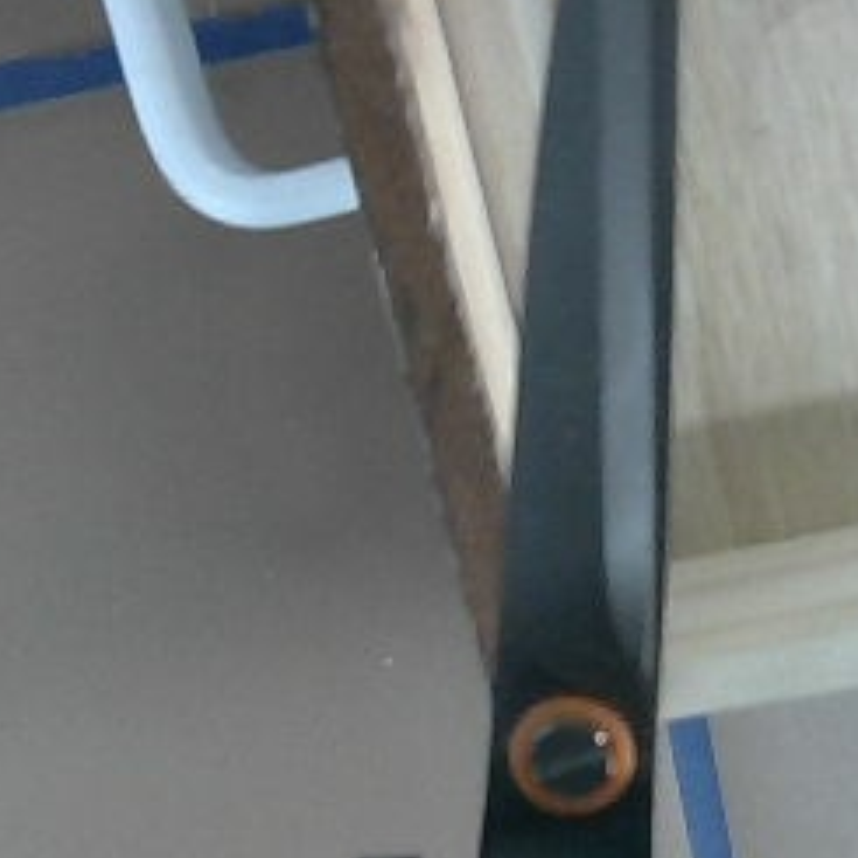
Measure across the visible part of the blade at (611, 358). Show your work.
Real span ~ 1.2 cm
Opposite edges: (521, 355), (668, 361)
Span in pixels = sqrt((668 - 521)**2 + (361 - 355)**2) = 147 px
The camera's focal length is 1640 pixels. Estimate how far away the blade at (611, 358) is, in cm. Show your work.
Depth = focal length * real span / span in pixels = 1640 * 1.2 / 147 = 13.4 cm
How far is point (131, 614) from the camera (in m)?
0.389
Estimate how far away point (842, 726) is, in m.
0.391
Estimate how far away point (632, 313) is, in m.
0.133
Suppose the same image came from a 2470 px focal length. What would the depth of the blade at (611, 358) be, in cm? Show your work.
Depth = focal length * real span / span in pixels = 2470 * 1.2 / 147 = 20.2 cm
